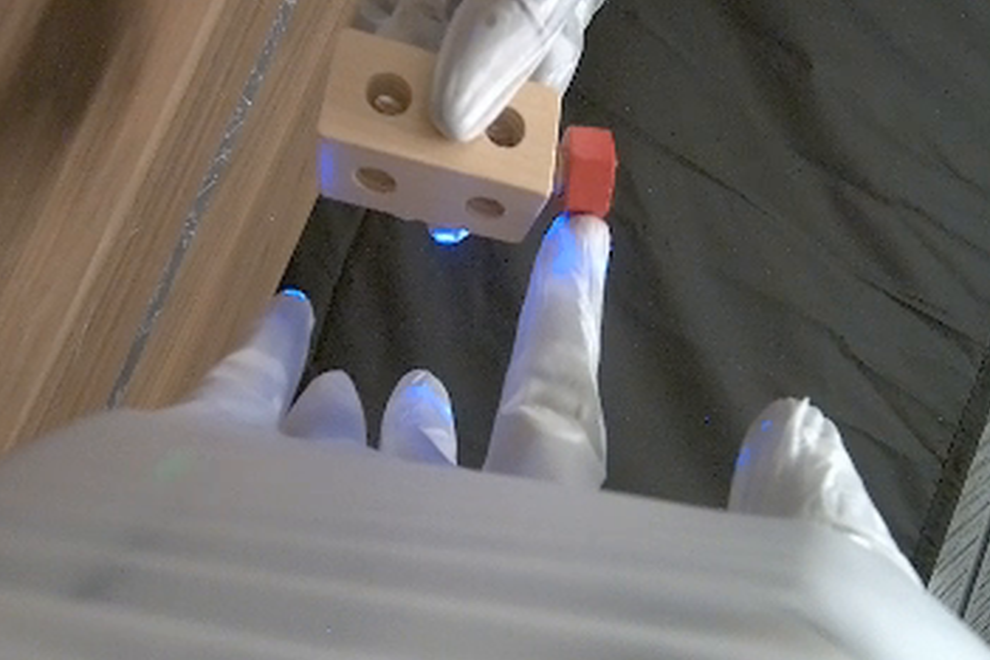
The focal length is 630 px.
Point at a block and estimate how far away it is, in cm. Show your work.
Location: (432, 139)
Opposite edges: (322, 111), (555, 181)
Size in the image = √((555 - 322)² + (181 - 111)²) = 243 px
Actual size ≈ 5.2 cm
Distance from the camera = focal length × actual size / size in the image = 630 × 5.2 / 243 = 13.5 cm
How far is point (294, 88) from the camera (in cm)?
46.4
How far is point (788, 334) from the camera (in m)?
0.722
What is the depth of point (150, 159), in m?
0.316
